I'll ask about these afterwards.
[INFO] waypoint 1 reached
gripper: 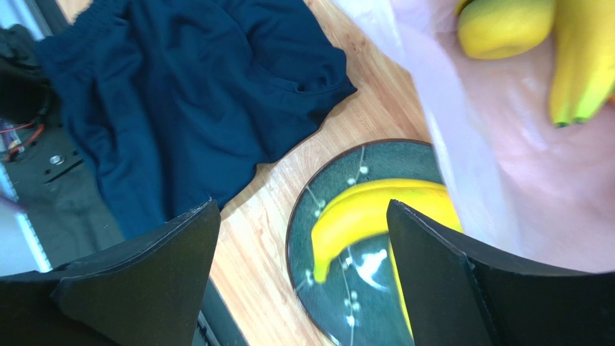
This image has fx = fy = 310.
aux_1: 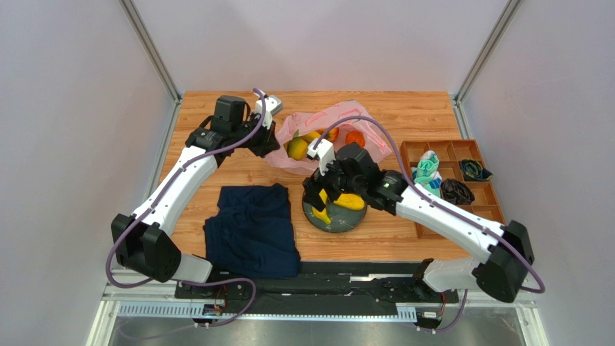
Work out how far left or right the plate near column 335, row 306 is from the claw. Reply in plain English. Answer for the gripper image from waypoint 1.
3.2 cm right, approximately.
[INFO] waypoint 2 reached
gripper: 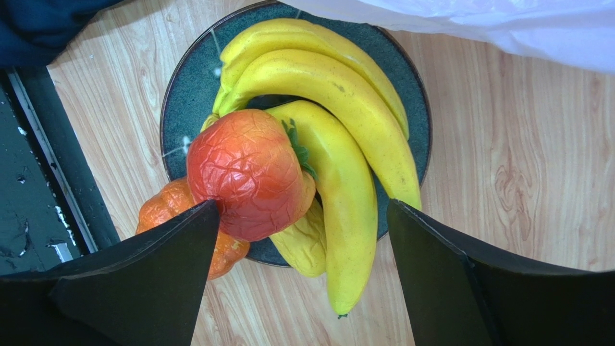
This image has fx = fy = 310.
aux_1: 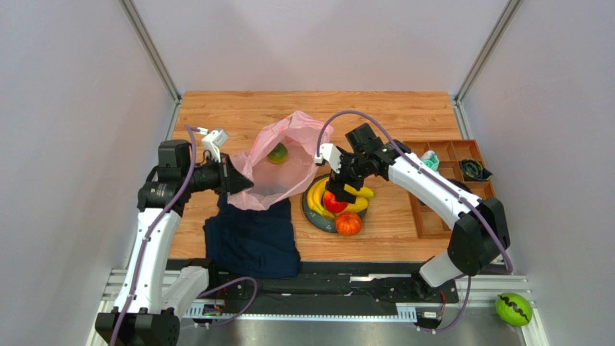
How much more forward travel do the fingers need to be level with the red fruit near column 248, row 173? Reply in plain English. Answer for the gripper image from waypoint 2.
About 0.9 cm.
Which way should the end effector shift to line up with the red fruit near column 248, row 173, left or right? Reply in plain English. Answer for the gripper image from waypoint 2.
Hmm, left.
